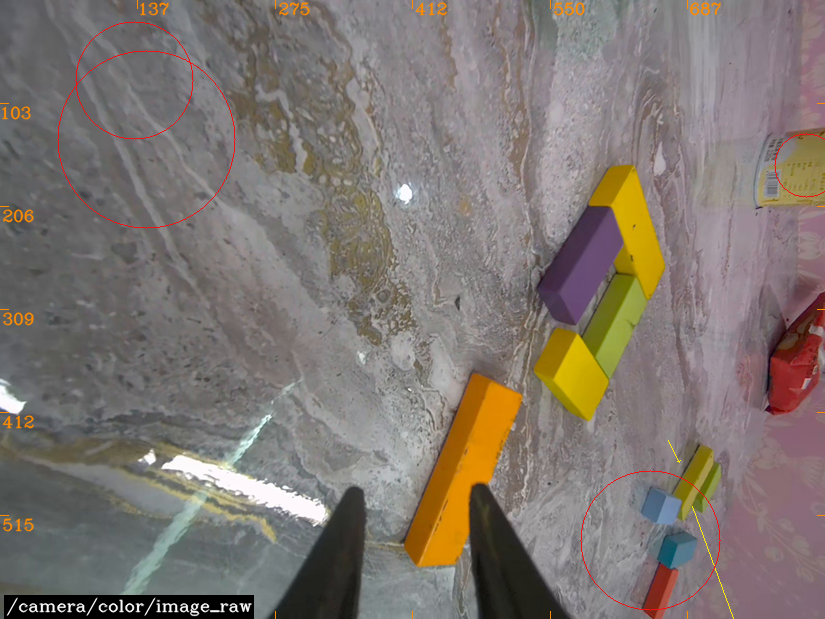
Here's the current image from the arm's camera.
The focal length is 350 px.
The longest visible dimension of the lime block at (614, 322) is 5.9cm.
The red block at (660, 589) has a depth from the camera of 43.0cm.
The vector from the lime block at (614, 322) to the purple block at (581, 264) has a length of 6.1cm.
